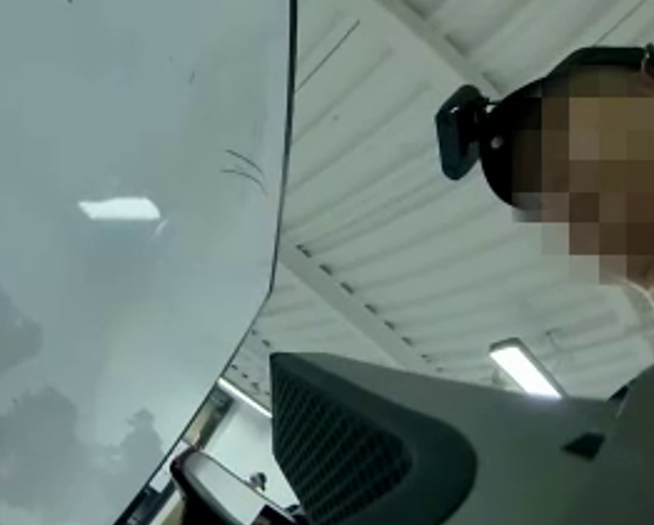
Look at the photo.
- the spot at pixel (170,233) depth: 337 millimetres.
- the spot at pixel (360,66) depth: 1704 millimetres.
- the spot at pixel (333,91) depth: 1844 millimetres.
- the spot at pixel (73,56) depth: 139 millimetres.
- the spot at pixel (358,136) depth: 2034 millimetres.
